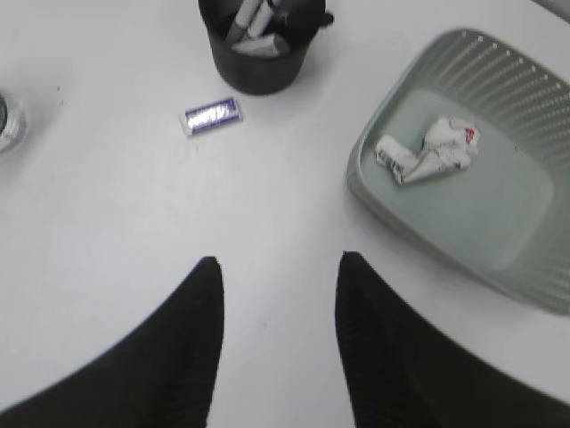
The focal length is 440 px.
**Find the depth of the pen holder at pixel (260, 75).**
Close to 329 mm.

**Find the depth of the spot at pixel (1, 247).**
Close to 355 mm.

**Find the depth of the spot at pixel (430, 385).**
Close to 64 mm.

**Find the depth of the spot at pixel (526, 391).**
Close to 63 mm.

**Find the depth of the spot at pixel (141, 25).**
Close to 363 mm.

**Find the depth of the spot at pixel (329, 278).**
Close to 381 mm.

